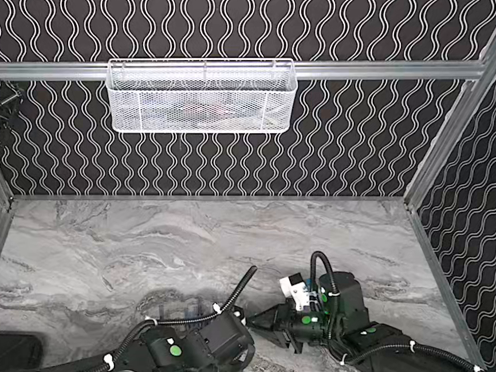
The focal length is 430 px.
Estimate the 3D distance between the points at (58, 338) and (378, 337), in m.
0.662
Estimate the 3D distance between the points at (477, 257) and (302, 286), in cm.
47.6
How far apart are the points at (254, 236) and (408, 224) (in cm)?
43.3
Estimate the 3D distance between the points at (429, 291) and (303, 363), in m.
0.383
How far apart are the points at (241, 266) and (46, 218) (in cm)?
56.1
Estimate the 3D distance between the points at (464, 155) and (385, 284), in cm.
37.5
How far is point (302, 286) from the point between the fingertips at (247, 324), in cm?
13.0
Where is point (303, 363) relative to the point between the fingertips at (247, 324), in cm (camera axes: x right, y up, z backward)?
13.4, -10.1, -8.2
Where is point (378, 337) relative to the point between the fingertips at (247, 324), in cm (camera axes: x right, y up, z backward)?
17.4, 1.5, 19.2
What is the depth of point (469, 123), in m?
1.030
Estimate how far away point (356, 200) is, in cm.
126.0
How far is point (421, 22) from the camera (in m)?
0.897
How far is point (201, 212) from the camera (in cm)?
120.7
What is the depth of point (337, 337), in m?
0.698
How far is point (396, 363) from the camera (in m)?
0.595
